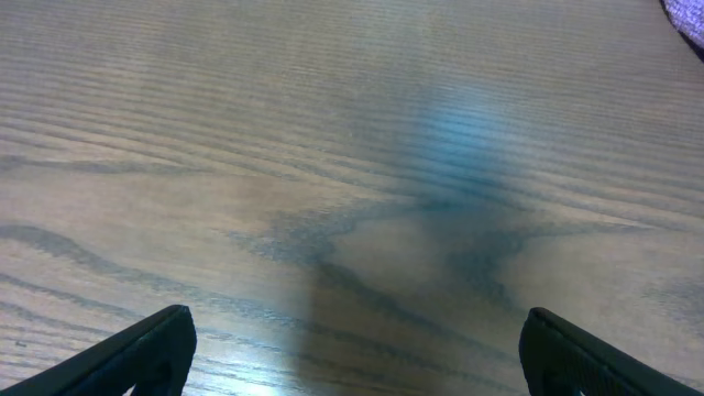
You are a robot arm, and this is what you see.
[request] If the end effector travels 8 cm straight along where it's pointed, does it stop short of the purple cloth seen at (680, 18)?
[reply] Yes
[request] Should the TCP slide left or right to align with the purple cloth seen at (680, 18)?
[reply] Right
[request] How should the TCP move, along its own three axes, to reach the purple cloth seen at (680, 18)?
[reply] Right 22.2 cm; up 7.6 cm; forward 20.1 cm
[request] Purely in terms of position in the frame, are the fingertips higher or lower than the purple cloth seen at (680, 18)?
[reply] Lower
